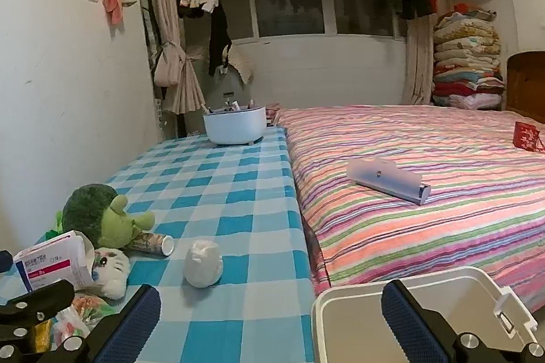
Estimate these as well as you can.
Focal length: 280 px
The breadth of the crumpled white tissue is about 42mm.
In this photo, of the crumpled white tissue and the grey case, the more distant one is the grey case.
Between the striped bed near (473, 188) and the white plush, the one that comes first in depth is the white plush.
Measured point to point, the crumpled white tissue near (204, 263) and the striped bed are 506mm apart.
